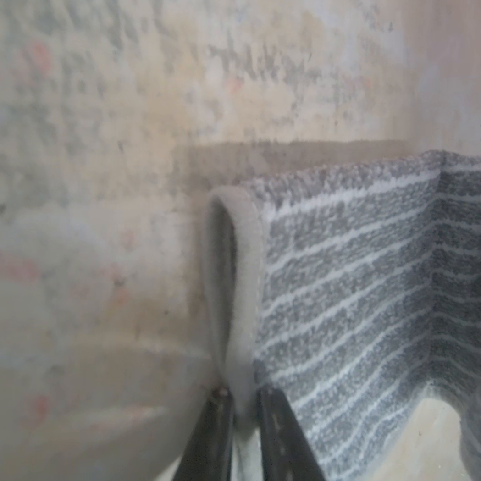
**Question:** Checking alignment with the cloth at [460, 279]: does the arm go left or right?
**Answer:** Right!

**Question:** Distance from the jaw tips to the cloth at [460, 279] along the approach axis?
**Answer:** About 50 millimeters along the axis.

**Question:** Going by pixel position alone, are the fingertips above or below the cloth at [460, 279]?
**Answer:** The fingertips appear below the cloth at [460, 279] in the photo.

